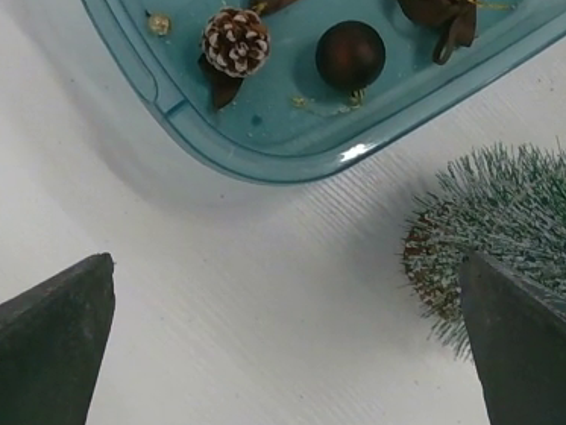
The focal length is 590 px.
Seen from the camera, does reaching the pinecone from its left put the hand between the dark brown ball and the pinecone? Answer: no
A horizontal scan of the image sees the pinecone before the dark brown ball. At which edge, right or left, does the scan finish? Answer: right
